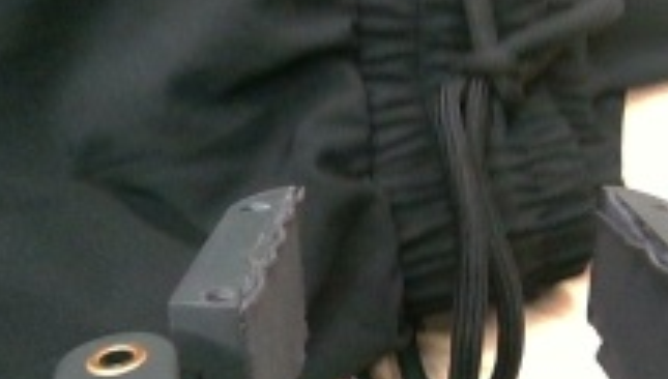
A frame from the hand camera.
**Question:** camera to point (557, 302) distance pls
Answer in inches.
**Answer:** 6.4 inches

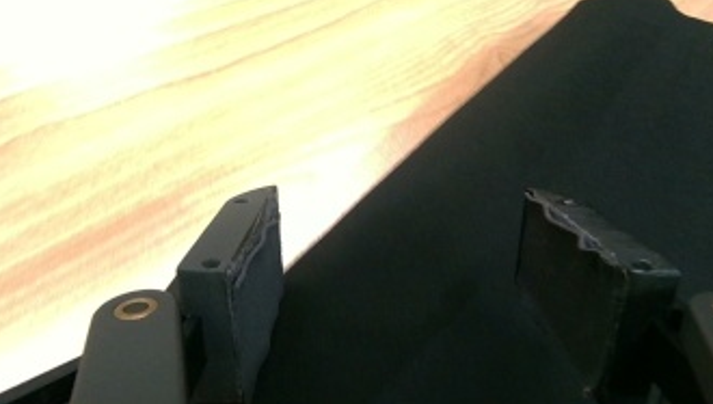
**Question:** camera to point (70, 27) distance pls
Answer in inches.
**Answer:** 6.1 inches

